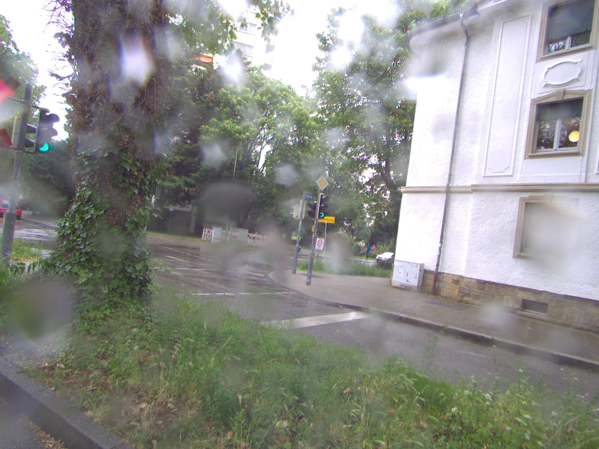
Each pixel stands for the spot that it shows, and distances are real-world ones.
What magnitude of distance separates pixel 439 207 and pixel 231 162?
2350 centimetres

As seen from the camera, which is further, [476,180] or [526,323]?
[476,180]

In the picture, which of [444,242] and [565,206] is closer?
[565,206]

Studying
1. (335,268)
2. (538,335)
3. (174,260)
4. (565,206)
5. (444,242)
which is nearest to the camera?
(538,335)

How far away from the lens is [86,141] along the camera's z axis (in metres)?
31.9

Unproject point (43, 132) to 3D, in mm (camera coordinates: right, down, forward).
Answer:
(-4771, -1657, 7151)

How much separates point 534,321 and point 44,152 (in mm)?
12646

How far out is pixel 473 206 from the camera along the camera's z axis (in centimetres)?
1234

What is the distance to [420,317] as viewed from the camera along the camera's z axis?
29.0 feet

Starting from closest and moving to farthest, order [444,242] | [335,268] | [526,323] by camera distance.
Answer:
[526,323], [444,242], [335,268]

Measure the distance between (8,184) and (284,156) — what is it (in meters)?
28.9

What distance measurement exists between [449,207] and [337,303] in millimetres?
6057

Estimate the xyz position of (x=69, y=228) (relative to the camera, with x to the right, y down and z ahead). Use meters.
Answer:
(-17.08, 0.33, 28.17)

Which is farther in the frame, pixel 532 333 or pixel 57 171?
pixel 57 171

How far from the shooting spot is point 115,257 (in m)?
4.31

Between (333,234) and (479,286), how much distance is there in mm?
43122

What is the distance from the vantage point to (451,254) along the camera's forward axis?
42.7 feet

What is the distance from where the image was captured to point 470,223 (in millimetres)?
12457

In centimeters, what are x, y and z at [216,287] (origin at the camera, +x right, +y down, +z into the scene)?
(-219, 161, 981)

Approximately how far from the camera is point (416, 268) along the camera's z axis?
13559 mm

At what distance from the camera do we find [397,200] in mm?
24879

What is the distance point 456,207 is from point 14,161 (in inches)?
490

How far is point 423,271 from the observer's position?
44.6 feet
